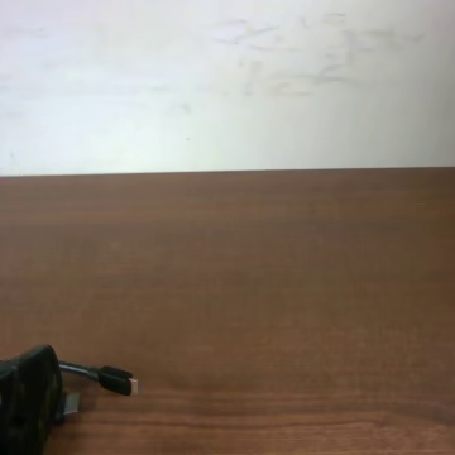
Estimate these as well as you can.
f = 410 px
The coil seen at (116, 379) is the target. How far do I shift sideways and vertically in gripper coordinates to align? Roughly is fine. Left 0.10 meters and down 0.15 meters
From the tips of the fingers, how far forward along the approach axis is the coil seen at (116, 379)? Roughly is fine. About 0.14 meters
